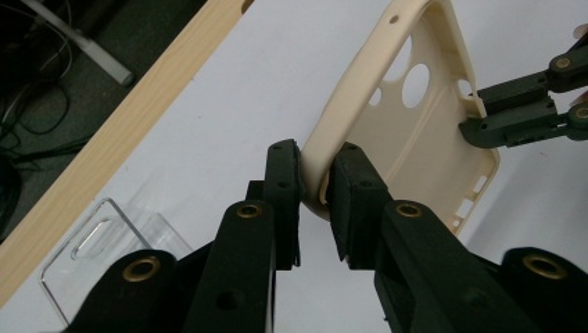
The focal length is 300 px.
Question: Compute the depth of the spot at (x=156, y=169) in camera coordinates. Give it in millimetres. Use a full sentence.
Answer: The z-distance from the camera to the spot at (x=156, y=169) is 367mm.

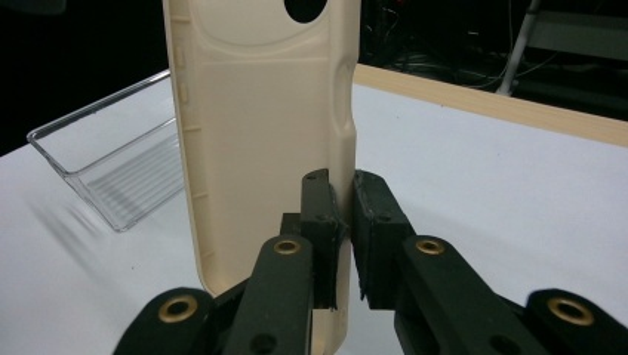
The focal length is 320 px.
Question: Compute the depth of the case located at (x=259, y=111) in camera coordinates. Give it in millimetres. Use a full sentence.
Answer: The z-distance from the camera to the case located at (x=259, y=111) is 103mm.

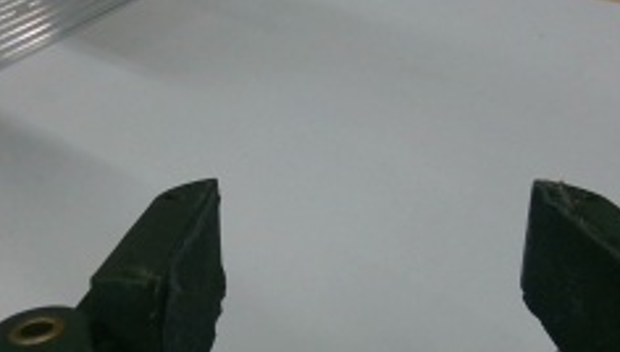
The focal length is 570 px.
Question: Compute the depth of the spot at (x=198, y=80) in camera coordinates. Give it in millimetres. Use a full sentence.
Answer: The z-distance from the camera to the spot at (x=198, y=80) is 305mm.

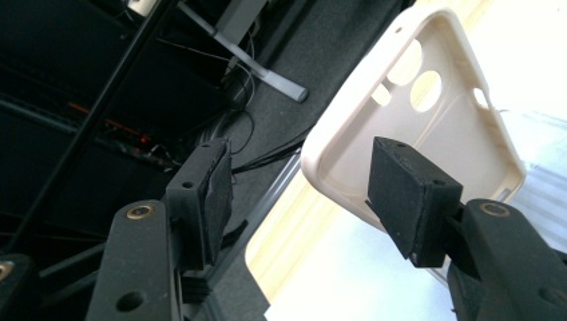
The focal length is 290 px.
Question: Compute the depth of the phone case located at (x=428, y=106) in camera coordinates. Give it in millimetres. Use a full sentence.
Answer: The z-distance from the camera to the phone case located at (x=428, y=106) is 135mm.

